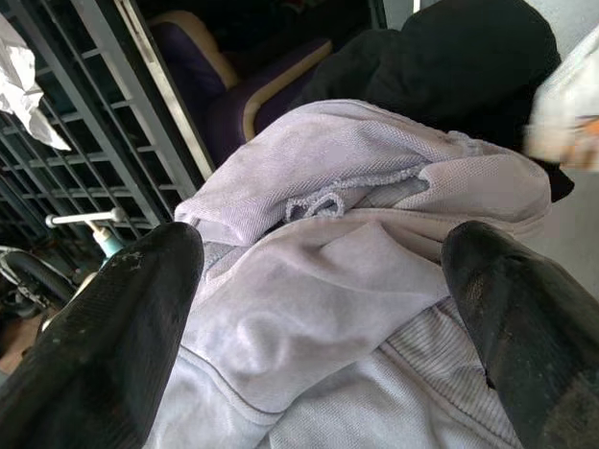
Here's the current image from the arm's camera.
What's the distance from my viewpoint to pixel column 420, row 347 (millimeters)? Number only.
152
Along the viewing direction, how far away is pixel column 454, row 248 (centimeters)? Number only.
9.7
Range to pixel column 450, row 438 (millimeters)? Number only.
136
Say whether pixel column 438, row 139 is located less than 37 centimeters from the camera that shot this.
Yes
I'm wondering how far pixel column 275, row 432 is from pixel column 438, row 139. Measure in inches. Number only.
6.2
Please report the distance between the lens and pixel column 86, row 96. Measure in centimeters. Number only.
99.1
